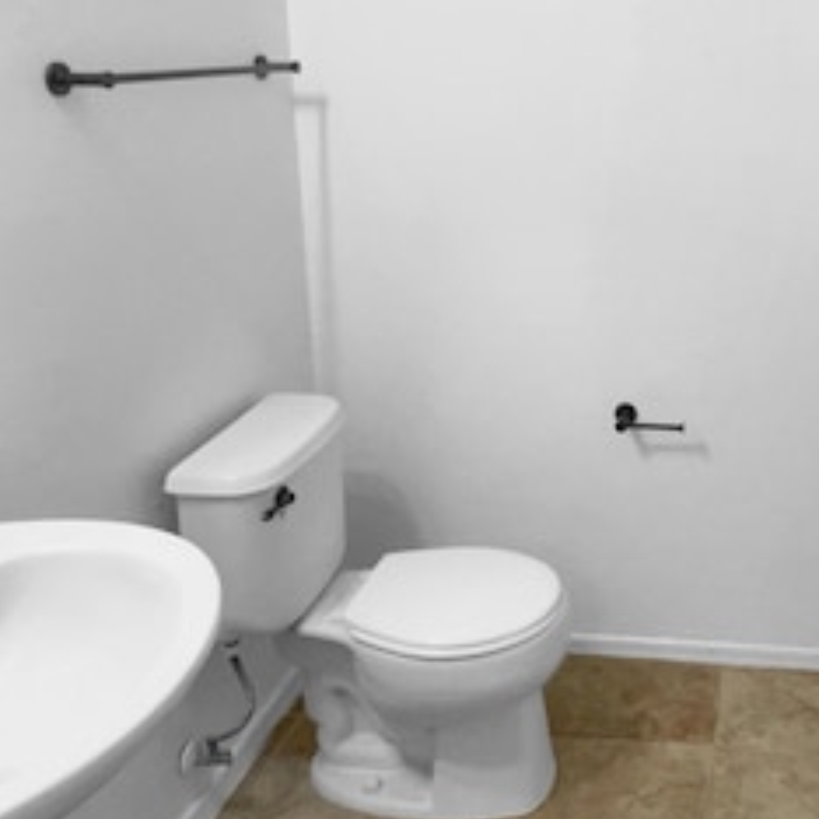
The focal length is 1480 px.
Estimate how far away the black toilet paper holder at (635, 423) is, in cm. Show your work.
Endpoints: (613, 423), (685, 423)
Real size ≈ 15.1 cm
Size in pixels = 685 − 613 = 72 px
Depth = focal length × real size / size in pixels = 1480 × 15.1 / 72 = 310.4 cm
